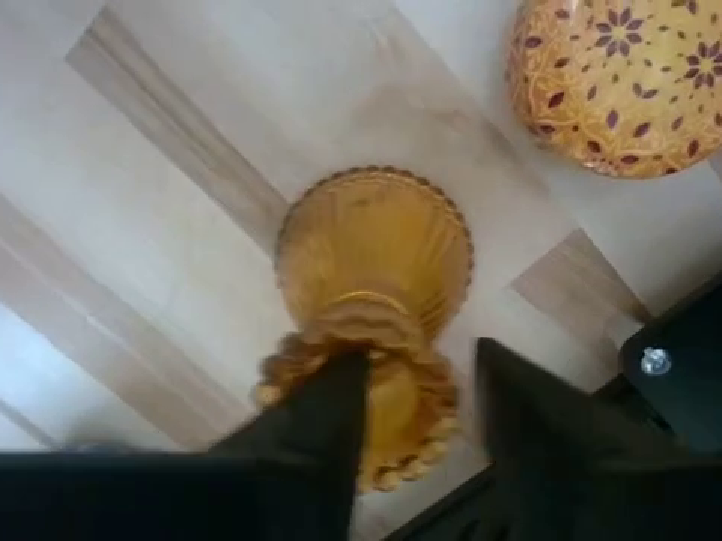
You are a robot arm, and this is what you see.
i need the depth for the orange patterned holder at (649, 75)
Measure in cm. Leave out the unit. 11.4
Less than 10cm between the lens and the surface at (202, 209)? Nope.
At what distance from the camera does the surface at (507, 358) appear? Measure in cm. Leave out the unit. 9.1
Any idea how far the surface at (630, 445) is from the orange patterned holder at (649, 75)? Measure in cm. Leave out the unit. 9.4
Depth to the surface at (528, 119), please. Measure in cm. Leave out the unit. 12.6
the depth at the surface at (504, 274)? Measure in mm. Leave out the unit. 177
